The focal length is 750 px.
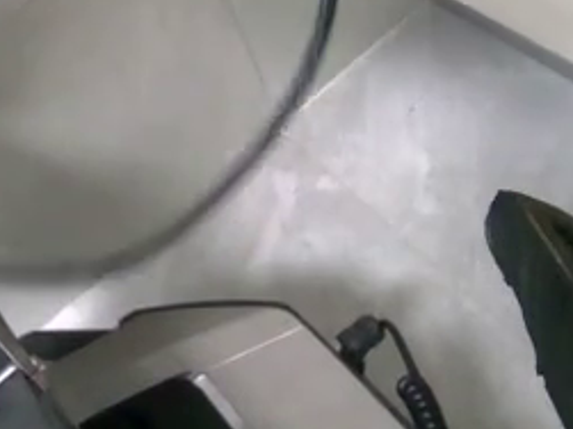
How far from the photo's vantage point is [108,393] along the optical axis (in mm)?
627

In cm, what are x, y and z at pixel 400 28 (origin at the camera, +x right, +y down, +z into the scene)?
(14.4, -24.3, 102.2)

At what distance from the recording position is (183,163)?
0.94 m

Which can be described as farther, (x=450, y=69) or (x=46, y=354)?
(x=450, y=69)

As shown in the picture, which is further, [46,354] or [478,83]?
[478,83]

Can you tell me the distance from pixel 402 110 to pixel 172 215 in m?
0.32

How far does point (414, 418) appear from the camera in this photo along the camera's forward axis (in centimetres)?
57.6

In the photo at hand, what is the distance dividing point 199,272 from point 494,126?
0.39 metres

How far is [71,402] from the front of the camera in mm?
631

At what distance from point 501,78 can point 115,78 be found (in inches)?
18.42

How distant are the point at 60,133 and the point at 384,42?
455 millimetres

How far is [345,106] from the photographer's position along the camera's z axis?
1.00 m

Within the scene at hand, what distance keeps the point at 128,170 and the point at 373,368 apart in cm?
39.5

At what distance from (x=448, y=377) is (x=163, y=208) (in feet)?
1.34

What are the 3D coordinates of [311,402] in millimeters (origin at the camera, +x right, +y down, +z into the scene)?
(18, 148, 597)

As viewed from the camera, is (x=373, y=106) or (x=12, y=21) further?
(x=373, y=106)

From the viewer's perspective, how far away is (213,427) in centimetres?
59.8

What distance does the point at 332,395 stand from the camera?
59.7 cm

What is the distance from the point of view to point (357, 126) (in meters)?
0.99

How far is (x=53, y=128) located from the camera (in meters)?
0.79

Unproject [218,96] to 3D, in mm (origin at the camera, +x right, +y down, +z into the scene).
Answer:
(-83, -142, 903)
